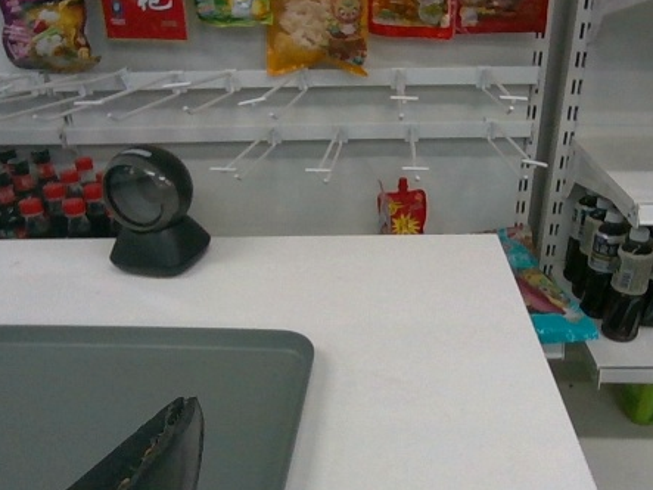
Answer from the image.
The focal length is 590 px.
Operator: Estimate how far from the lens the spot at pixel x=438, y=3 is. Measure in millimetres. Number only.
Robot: 993
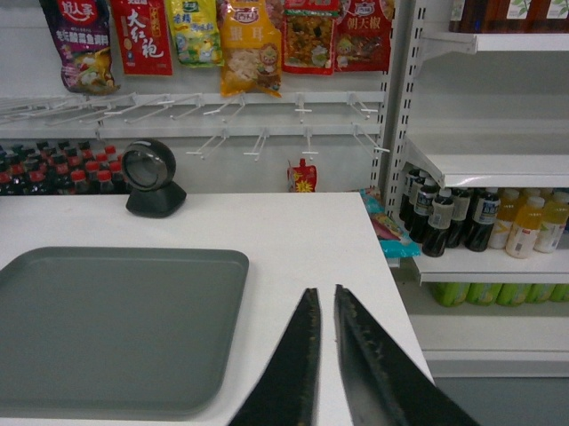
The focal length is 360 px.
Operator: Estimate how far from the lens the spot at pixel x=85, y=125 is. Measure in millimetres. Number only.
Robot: 1096
